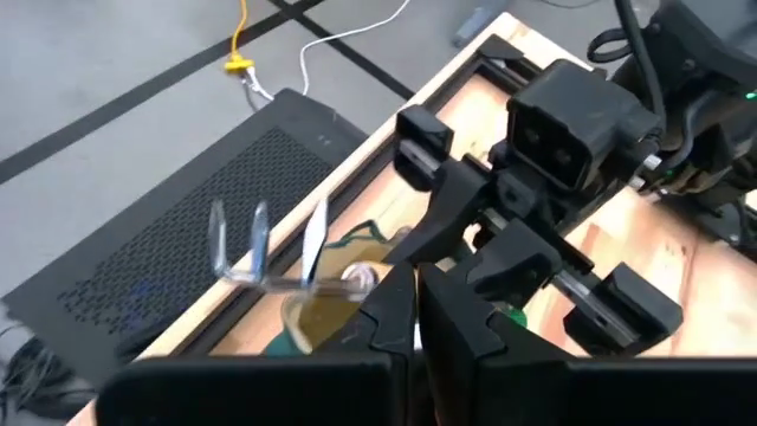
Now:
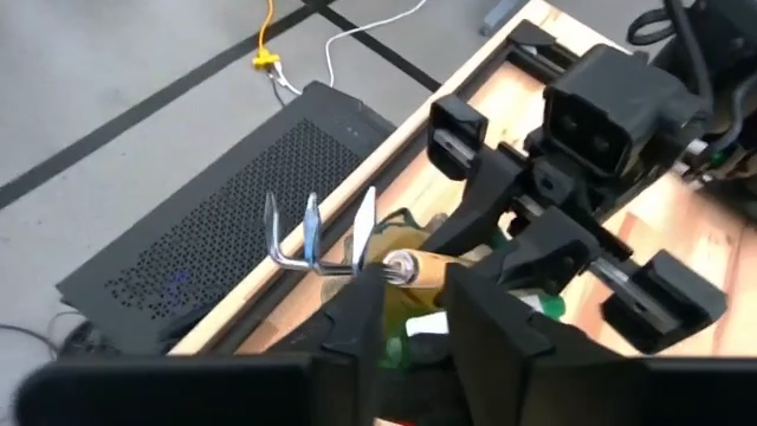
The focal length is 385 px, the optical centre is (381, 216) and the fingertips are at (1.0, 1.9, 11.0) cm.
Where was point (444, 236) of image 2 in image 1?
[407, 249]
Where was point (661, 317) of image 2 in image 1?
[621, 331]
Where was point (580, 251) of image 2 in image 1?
[542, 264]
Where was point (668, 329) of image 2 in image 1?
[628, 342]
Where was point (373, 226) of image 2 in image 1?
[326, 242]
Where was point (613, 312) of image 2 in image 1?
[576, 326]
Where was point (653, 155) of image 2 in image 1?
[612, 169]
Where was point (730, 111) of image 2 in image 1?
[682, 129]
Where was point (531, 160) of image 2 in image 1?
[495, 172]
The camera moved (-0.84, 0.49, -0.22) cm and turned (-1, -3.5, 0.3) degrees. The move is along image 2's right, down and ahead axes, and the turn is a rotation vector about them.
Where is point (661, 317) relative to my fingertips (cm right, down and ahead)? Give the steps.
In image 1: (621, 331)
Lens distortion: small, but the shift is too small to rely on once the turn is undone
Depth by eye ≈ 18.1 cm
Right of the camera ≈ 13.4 cm
Down from the camera ≈ 4.8 cm
Offset = (right, down, depth) - fingertips = (13.4, 4.8, 18.1) - (1.0, 1.9, 11.0) = (12.4, 2.9, 7.1) cm
Between the fingers? no
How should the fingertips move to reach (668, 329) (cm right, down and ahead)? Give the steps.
In image 1: (628, 342)
Lens distortion: small
Without the rotation = (628, 342) rotated by (1, 3.5, -0.3) degrees = (662, 338)
Disparity in y = 338 - 329 = 9 px, too small to triangulate
Depth by eye ≈ 17.9 cm
Right of the camera ≈ 13.6 cm
Down from the camera ≈ 5.3 cm
Offset = (right, down, depth) - fingertips = (13.6, 5.3, 17.9) - (1.0, 1.9, 11.0) = (12.6, 3.4, 6.9) cm
Between the fingers? no
